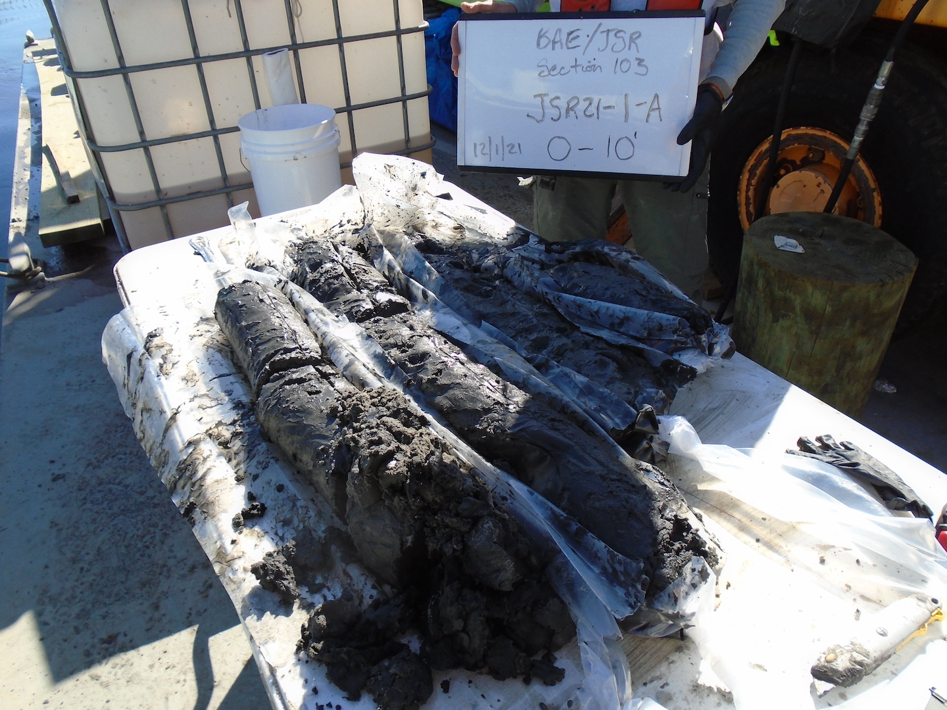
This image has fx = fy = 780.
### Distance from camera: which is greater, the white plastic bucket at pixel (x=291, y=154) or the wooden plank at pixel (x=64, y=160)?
The wooden plank.

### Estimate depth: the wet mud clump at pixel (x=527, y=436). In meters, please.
Roughly 1.262 meters.

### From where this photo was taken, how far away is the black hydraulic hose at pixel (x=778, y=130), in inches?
Roughly 80.4 inches.

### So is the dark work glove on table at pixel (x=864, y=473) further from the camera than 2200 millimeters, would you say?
No.

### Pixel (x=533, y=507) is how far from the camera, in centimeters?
Roughly 120.5 centimeters.

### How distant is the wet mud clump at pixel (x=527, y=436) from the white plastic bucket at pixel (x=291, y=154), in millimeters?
Roughly 1270 millimeters.

